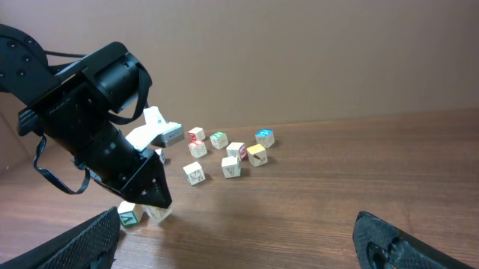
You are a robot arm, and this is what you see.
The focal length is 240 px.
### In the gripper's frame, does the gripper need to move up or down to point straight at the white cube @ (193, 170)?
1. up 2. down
2. down

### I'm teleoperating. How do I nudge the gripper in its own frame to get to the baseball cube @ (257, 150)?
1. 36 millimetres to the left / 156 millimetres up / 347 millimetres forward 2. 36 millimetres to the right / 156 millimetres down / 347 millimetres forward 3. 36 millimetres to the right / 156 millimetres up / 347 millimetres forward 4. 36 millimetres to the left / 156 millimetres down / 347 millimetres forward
2. 36 millimetres to the right / 156 millimetres down / 347 millimetres forward

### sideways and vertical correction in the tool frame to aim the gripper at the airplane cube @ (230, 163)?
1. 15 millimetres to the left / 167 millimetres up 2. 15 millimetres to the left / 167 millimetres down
2. 15 millimetres to the left / 167 millimetres down

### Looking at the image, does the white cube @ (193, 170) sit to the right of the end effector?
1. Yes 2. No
2. No

